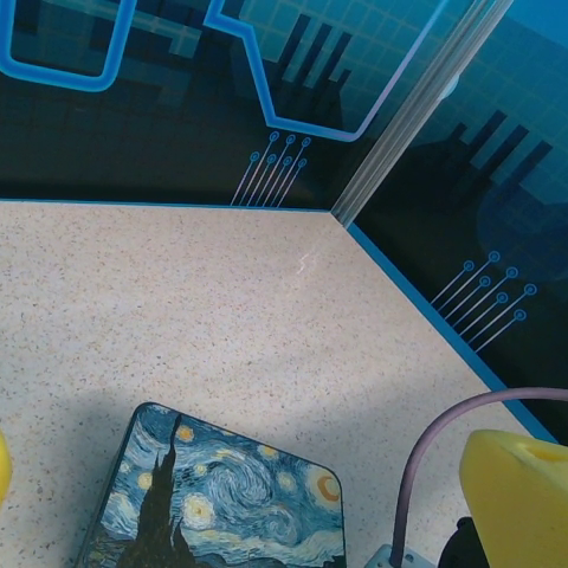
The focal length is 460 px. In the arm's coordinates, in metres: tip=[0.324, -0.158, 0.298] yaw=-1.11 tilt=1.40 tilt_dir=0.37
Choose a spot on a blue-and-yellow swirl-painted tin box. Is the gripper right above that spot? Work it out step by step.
Blue-and-yellow swirl-painted tin box: at (239, 497)
Going straight down, the gripper lands: below the image
Error right in the image ~ 0.100 m
Error up in the image ~ 0.107 m
Image right, in the arm's axes = (cos(yaw), sin(yaw)) = (cos(-1.11), sin(-1.11)) = (0.445, -0.896)
Image up, in the arm's axes = (-sin(yaw), cos(yaw)) = (0.896, 0.445)
Move = error right * image right + error up * image up = 0.100 * (0.445, -0.896) + 0.107 * (0.896, 0.445) = (0.140, -0.042) m
Target = tip + move = (0.324, -0.158) + (0.140, -0.042) = (0.464, -0.200) m
Length of the move = sqrt(0.140**2 + (-0.042)**2) = 0.146 m
Lined up (within 0.02 m)? 0.146 >= 0.02, so no
